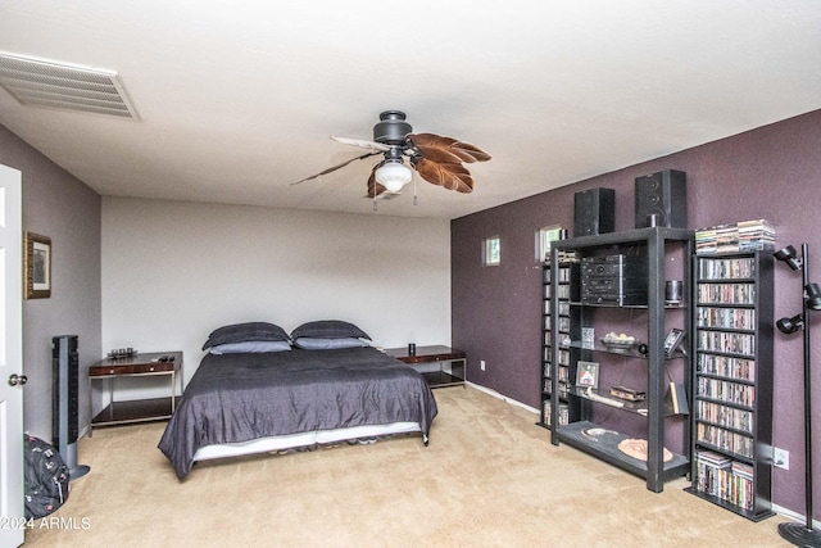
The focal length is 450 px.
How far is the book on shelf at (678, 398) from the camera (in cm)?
303.4
